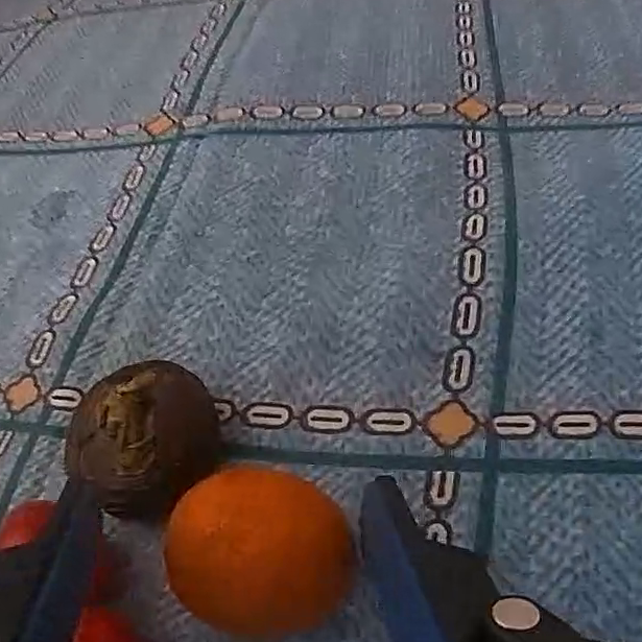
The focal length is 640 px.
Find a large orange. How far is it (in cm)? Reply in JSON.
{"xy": [259, 550], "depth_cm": 11.1}
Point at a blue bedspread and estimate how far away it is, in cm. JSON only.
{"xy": [479, 201], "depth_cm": 18.7}
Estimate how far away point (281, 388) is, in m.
0.168
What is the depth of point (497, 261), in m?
0.171
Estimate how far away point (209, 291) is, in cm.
19.6
